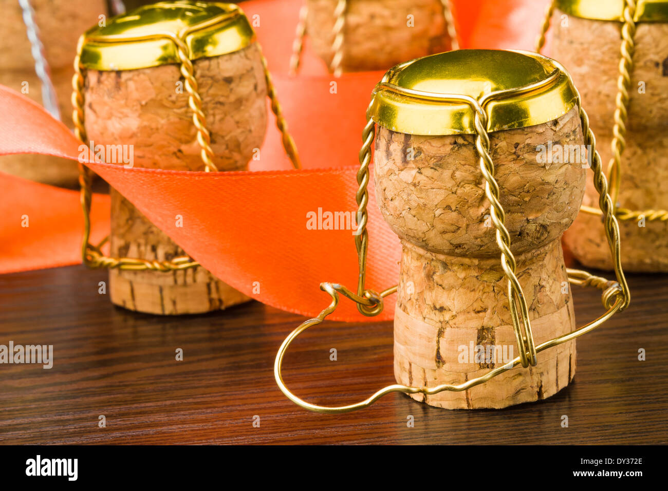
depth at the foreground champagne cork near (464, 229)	0.188m
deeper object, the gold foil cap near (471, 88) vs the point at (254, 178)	the point at (254, 178)
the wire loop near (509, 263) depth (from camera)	0.185m
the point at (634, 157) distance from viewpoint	0.238m
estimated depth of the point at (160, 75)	0.223m
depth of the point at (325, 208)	0.226m
